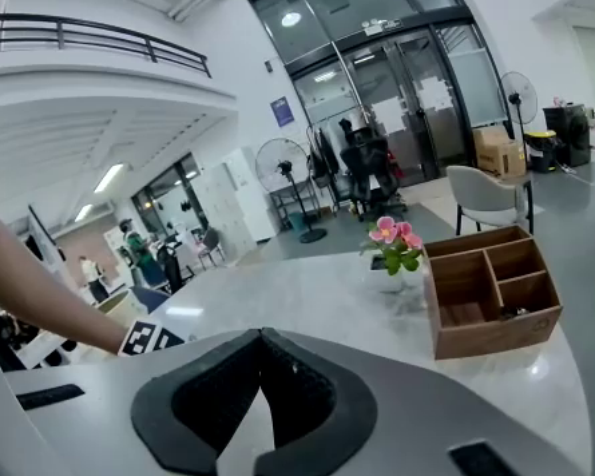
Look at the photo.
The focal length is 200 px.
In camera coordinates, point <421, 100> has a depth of 270.8 centimetres.
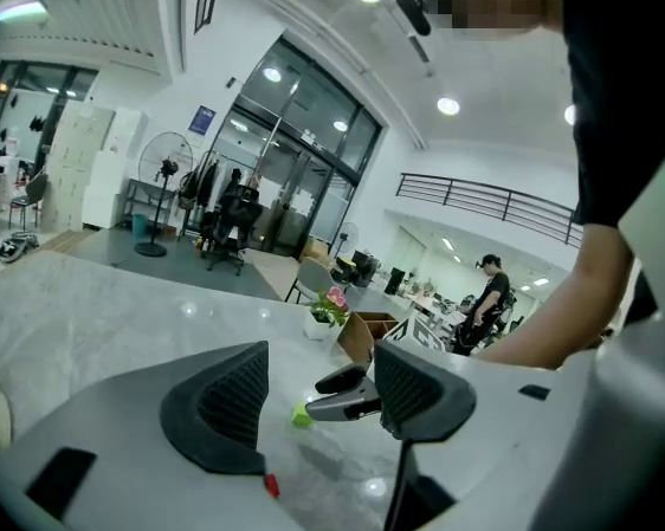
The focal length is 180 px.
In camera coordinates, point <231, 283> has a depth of 197.8 centimetres.
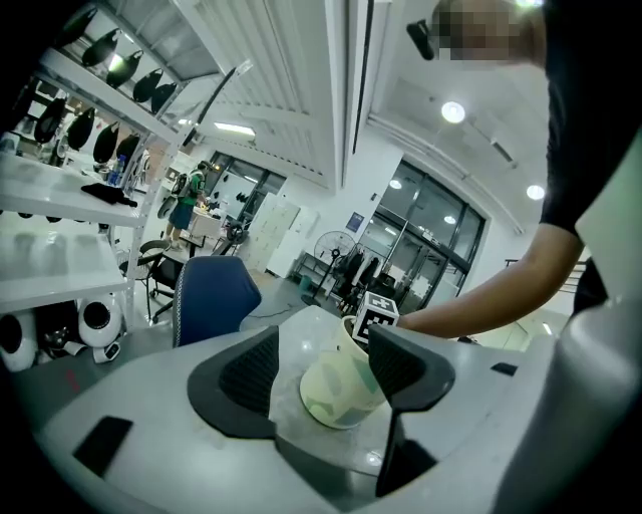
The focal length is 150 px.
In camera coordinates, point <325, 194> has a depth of 366.1 centimetres.
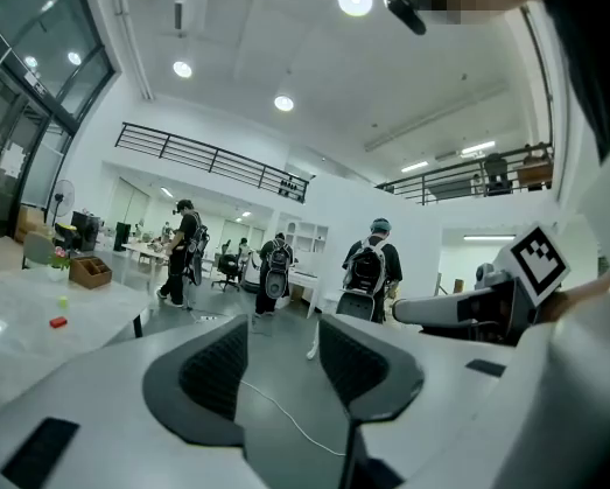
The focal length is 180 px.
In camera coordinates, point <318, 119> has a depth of 503.2 centimetres.
